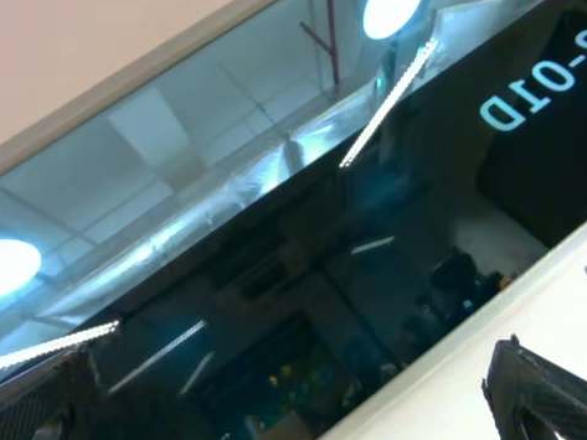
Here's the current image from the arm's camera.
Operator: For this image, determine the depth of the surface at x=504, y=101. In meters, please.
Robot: about 0.803 m
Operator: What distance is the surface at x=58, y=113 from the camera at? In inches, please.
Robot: about 31.3 in
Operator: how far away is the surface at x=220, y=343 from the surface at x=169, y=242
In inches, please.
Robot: about 8.9 in
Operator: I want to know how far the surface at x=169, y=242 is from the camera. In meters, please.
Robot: about 0.795 m
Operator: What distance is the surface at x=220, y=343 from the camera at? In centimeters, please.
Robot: about 71.3 cm
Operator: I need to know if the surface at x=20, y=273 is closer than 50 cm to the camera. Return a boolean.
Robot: false
